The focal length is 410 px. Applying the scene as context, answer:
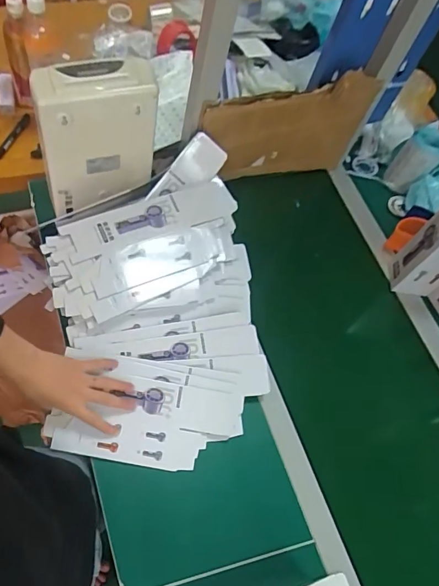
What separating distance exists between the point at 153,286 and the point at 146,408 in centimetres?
20.0

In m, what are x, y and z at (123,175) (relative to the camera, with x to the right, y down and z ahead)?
(-0.186, -0.203, 0.797)

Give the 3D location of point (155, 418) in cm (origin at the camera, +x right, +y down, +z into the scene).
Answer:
(-10.4, 20.2, 61.7)

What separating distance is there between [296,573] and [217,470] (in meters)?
0.184

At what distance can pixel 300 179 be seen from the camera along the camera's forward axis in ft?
3.337

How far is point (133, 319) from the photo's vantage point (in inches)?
26.30

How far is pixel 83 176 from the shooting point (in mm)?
765

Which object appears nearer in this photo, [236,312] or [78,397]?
[78,397]

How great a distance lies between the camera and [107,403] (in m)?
0.592

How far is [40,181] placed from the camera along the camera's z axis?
0.870m

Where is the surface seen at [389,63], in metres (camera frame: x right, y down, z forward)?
(0.273, -0.373, 0.896)

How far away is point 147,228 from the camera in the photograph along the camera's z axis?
2.346 feet

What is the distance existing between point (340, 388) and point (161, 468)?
535 millimetres

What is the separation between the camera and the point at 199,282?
28.41 inches

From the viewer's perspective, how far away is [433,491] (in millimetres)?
797

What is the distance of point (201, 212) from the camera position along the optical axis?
76.3 centimetres

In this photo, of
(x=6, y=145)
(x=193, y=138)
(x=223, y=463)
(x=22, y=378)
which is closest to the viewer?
(x=22, y=378)

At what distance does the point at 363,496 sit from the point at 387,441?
0.129m

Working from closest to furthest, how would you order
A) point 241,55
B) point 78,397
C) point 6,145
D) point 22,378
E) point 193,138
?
point 22,378 < point 78,397 < point 193,138 < point 6,145 < point 241,55

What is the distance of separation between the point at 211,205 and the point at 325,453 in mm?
585

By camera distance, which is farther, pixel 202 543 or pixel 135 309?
pixel 135 309

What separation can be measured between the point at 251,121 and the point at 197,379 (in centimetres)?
47.8
